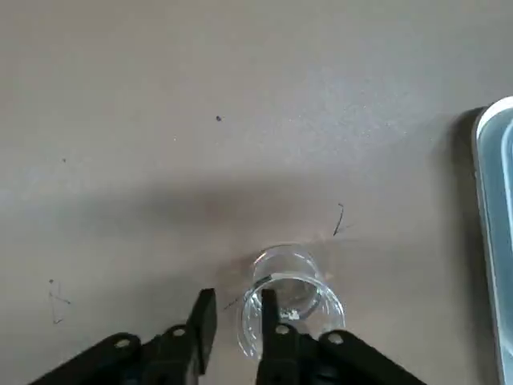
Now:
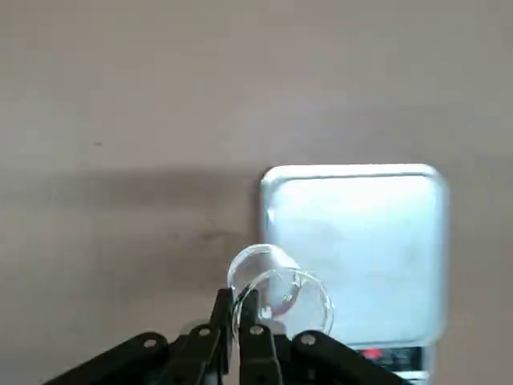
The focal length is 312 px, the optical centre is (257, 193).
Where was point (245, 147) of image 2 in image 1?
[434, 86]
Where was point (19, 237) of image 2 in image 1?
[140, 261]
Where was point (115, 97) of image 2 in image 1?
[243, 49]
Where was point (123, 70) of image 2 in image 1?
[250, 10]
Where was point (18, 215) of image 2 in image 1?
[135, 232]
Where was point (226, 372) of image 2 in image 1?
on the gripper
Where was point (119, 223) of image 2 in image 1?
[269, 223]
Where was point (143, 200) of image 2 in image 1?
[298, 185]
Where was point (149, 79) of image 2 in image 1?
[287, 16]
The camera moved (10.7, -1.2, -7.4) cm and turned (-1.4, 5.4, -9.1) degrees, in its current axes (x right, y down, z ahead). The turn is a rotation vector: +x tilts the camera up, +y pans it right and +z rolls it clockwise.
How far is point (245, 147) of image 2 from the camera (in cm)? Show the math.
In image 1: (434, 86)
Lens distortion: small
Corrected for the turn = (434, 86) rotated by (1.4, -5.4, 9.1) degrees = (413, 109)
Disparity in x = 413 - 245 = 168 px
Pixels from centre = 413 - 257 = 156 px
Depth = (focal length * move right - pixels from centre * move ahead) / disparity = (312 * 10.7 - 156 * (-7.4)) / 168 = (3338.4 - (-1154.4)) / 168 = 4492.8 / 168 = 26.7 cm
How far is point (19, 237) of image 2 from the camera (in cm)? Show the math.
In image 1: (140, 261)
Lens distortion: small
Corrected for the turn = (140, 261) rotated by (1.4, -5.4, 9.1) degrees = (97, 233)
Disparity in x = 97 - 19 = 78 px
Pixels from centre = 97 - 257 = -160 px
Depth = (focal length * move right - pixels from centre * move ahead) / disparity = (312 * 10.7 - (-160) * (-7.4)) / 78 = (3338.4 - 1184) / 78 = 2154.4 / 78 = 27.6 cm
